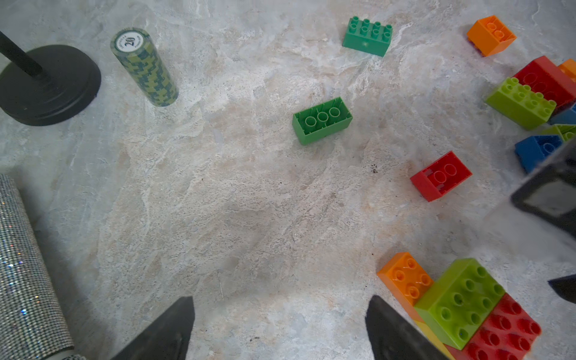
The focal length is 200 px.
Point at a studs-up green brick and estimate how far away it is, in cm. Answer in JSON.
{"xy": [367, 35], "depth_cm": 28.1}
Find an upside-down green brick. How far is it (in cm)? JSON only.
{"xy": [322, 120], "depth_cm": 24.2}
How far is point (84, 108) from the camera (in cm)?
25.4
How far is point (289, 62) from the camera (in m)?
0.29
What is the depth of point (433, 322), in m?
0.16
